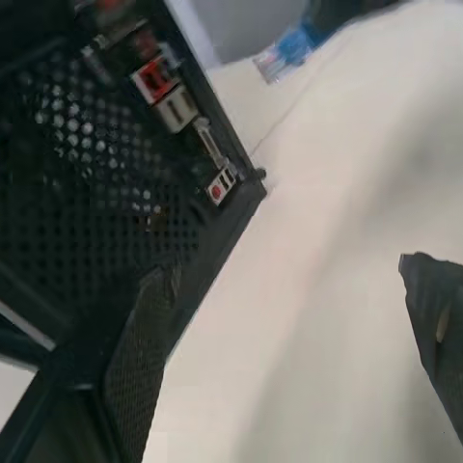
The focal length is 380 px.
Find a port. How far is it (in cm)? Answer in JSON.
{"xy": [177, 108], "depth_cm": 24.0}
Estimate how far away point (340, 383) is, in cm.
16.9
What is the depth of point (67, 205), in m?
0.178
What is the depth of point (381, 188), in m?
0.256
